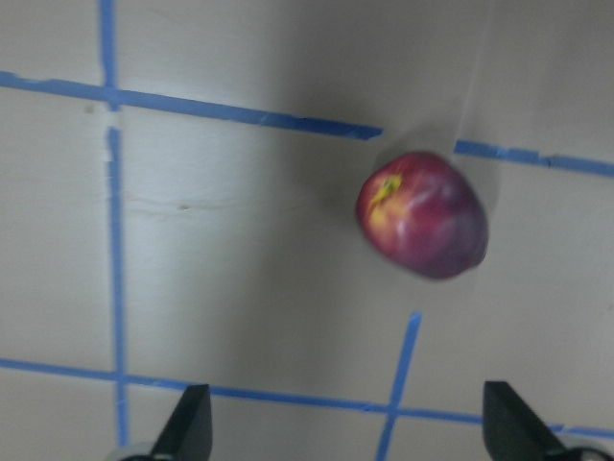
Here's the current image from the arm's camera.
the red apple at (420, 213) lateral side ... Right
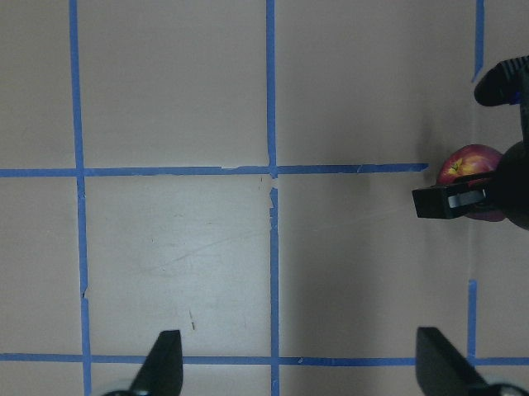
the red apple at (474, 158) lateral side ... Right
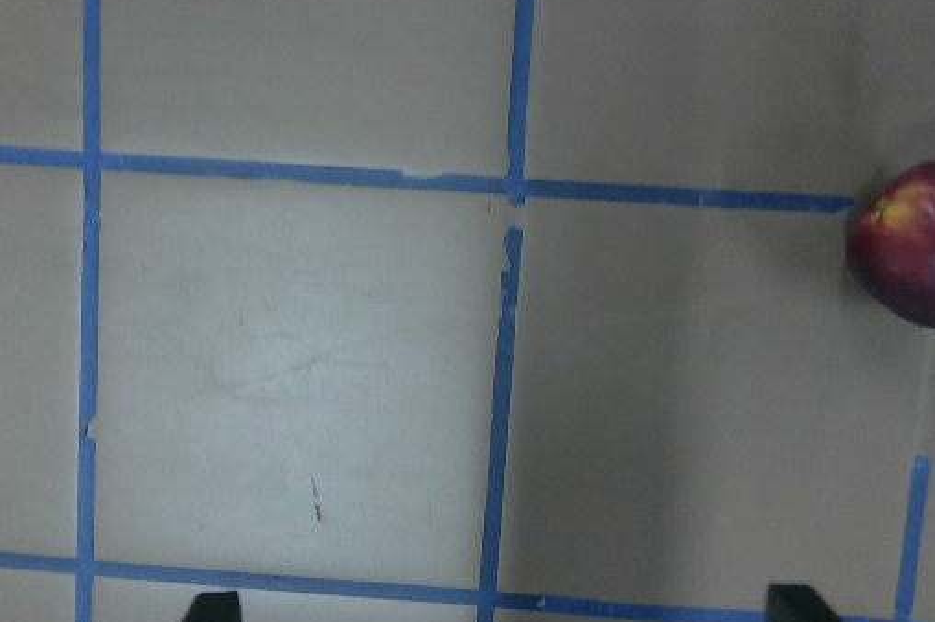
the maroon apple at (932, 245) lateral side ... Right
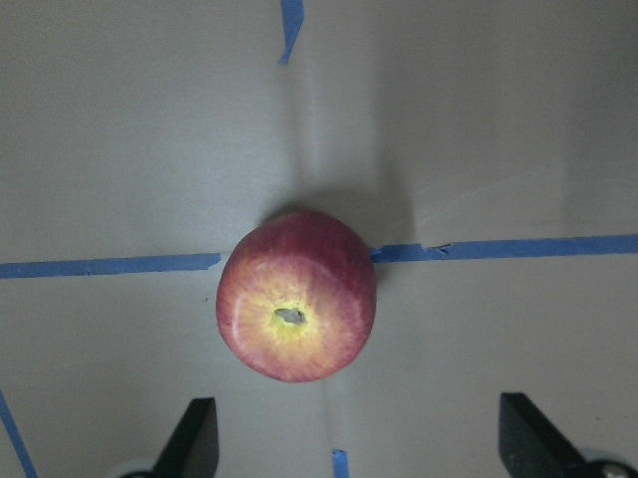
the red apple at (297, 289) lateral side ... Left
